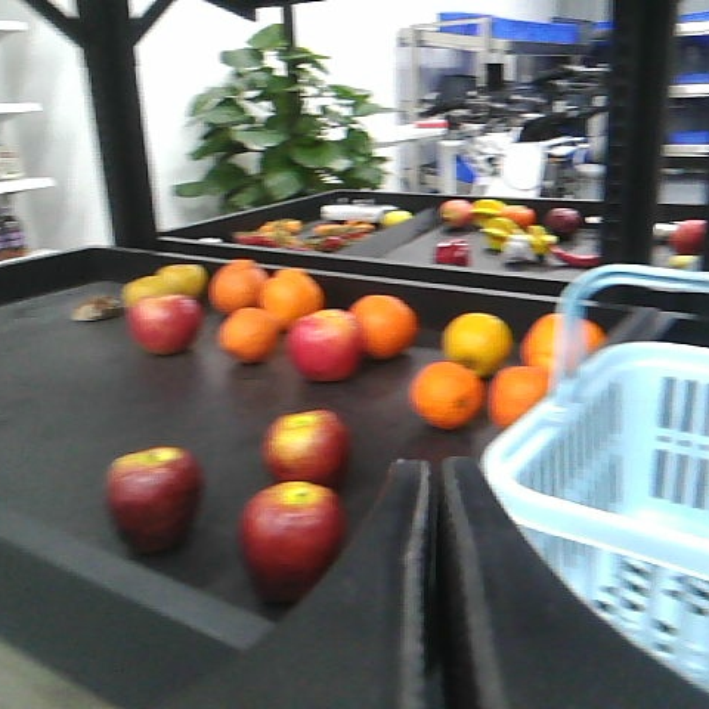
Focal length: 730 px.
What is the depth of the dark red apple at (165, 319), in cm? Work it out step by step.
Actual size ≈ 8.3 cm
Edge pixels: (165, 296), (165, 353)
Size in pixels = 353 − 296 = 57 px
Distance from the camera = focal length × actual size / size in pixels = 730 × 8.3 / 57 = 106.3 cm
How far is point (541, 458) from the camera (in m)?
0.47
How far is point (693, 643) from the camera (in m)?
0.37
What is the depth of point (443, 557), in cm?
10.3
